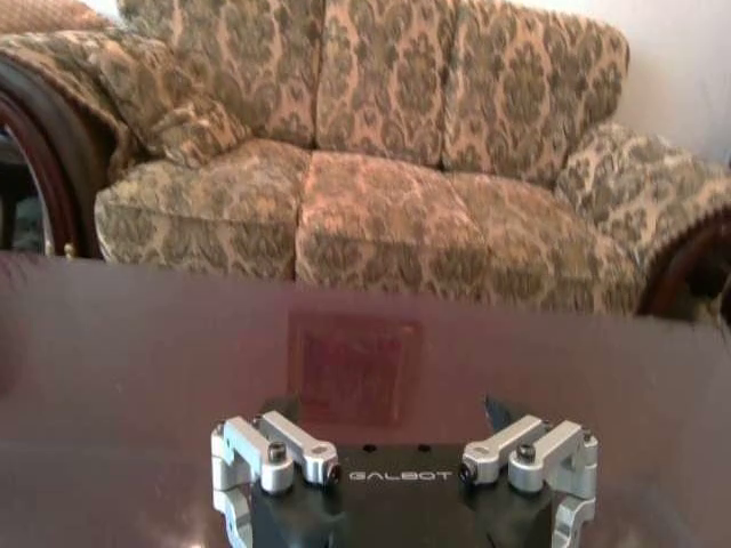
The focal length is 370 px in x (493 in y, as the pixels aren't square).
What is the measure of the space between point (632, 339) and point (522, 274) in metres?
0.386

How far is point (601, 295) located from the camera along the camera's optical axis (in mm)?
1138

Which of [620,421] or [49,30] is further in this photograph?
[49,30]

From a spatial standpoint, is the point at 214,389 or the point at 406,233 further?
the point at 406,233

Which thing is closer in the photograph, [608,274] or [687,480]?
[687,480]

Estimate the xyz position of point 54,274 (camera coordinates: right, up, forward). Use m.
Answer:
(-0.525, 0.007, 0.613)

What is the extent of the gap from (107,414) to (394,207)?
848 mm

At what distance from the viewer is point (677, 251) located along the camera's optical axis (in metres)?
1.147

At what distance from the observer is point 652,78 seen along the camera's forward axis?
186.6 cm

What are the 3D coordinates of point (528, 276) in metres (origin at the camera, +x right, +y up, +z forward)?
(0.473, 0.007, 1.100)

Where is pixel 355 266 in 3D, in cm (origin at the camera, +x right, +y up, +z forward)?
(-3.8, 2.9, 105.4)

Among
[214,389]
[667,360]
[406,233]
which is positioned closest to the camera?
[214,389]

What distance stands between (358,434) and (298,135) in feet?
4.027

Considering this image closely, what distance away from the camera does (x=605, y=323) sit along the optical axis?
759mm

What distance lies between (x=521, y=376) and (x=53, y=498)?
0.611m

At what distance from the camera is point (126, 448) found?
1.345 feet

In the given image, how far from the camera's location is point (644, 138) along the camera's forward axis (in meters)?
1.405

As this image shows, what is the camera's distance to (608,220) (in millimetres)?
1321

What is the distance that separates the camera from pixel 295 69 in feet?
4.789

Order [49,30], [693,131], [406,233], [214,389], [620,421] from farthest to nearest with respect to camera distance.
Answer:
[693,131], [49,30], [406,233], [620,421], [214,389]

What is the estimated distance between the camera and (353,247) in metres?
1.036

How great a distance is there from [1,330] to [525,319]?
0.846 m

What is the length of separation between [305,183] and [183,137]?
0.380 m
